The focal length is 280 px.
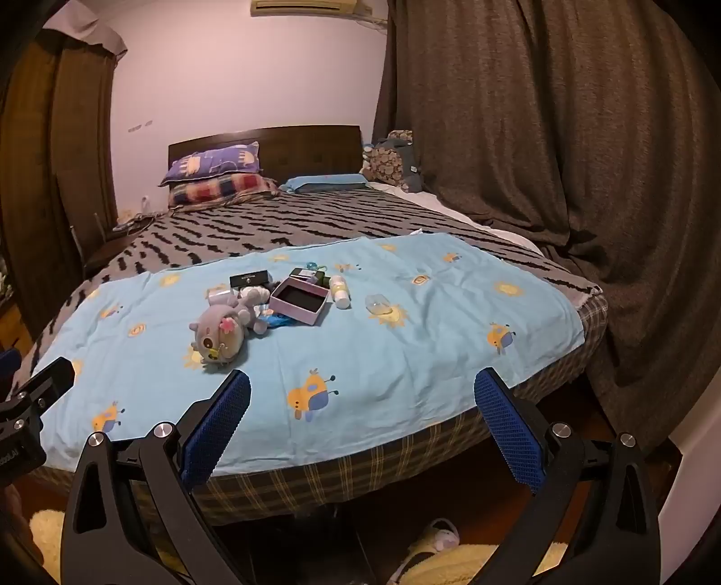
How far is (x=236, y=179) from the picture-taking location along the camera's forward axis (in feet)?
4.689

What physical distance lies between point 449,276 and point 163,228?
1313 millimetres

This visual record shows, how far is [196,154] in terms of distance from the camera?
137.5 centimetres

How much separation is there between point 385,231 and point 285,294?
533mm

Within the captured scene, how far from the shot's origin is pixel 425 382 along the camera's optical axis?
1.067ft

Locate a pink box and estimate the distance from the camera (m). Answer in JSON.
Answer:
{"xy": [300, 306], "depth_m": 0.429}

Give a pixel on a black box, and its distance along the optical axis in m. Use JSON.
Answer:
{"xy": [249, 279], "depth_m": 0.460}

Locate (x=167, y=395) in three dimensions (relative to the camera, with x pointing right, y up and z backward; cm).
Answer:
(-24.6, -12.8, -27.7)

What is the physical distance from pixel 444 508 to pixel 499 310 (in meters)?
0.531

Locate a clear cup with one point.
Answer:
[377,305]

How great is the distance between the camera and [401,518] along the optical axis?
0.520m

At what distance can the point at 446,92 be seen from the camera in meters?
1.136

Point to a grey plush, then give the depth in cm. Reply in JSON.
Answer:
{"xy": [221, 335], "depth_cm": 31.1}

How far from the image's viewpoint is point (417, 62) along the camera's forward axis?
4.185 ft

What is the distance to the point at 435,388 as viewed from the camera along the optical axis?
0.324 meters

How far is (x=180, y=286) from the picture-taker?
54.3 cm

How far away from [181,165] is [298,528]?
6.012ft

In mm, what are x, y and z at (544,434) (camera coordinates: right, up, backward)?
(55, -41, -61)

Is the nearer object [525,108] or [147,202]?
[525,108]

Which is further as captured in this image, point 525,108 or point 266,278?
point 525,108

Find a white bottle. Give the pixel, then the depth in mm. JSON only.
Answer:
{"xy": [340, 293], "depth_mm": 459}

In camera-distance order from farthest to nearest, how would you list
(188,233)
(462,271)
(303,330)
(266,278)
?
(188,233), (462,271), (266,278), (303,330)
